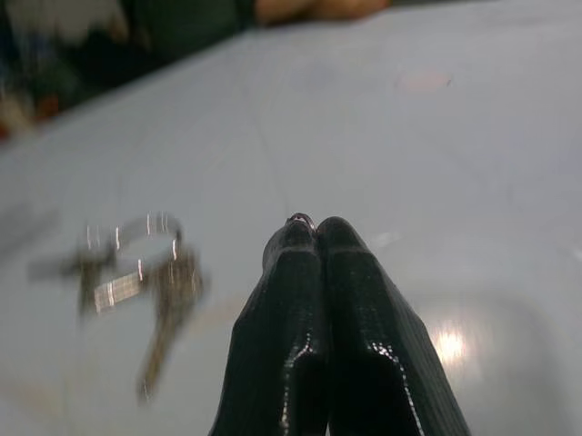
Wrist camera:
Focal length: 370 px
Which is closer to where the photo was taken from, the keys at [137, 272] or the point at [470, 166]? The keys at [137, 272]
